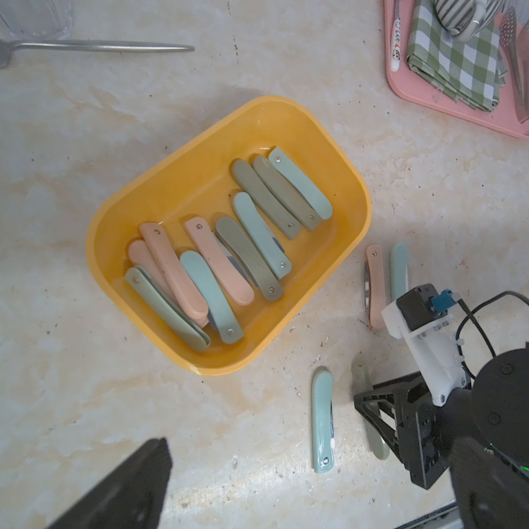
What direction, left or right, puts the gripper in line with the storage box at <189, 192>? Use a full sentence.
Relative to the gripper, the storage box at <189, 192> is on the left.
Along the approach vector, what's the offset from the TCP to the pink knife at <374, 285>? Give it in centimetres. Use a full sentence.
The along-axis distance from the fingertips to the pink knife at <374, 285> works out to 25.7 centimetres.
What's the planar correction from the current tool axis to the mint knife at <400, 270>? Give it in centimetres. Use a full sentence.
To line the gripper up with the mint knife at <400, 270> in its own frame, it should move 13.1 centimetres to the right and 7.9 centimetres down.
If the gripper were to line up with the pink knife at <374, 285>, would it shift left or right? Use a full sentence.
To bring the tool in line with the pink knife at <374, 285>, nudge it right.
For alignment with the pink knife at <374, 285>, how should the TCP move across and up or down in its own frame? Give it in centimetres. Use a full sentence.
The in-plane displacement from the gripper axis to the pink knife at <374, 285> amounts to 9.4 centimetres to the right and 8.8 centimetres down.
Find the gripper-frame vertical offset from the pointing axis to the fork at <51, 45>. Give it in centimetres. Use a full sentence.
The up/down offset of the fork at <51, 45> from the tool axis, in the gripper's frame, is 14.4 centimetres up.
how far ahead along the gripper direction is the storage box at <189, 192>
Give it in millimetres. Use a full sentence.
Depth-wise, along the approach, the storage box at <189, 192> lies in front of the fingers by 243 millimetres.
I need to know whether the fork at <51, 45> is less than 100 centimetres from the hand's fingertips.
Yes.
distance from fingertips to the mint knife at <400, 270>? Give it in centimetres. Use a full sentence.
From the end effector fingertips to the mint knife at <400, 270> it is 31.8 centimetres.
